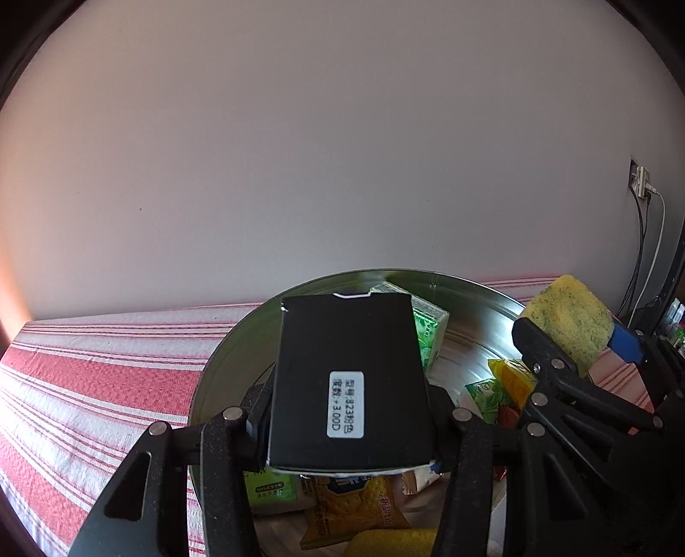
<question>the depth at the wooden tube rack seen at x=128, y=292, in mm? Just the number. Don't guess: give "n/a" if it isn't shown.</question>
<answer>n/a</answer>
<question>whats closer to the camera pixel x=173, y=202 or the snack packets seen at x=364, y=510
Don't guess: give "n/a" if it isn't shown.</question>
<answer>snack packets seen at x=364, y=510</answer>
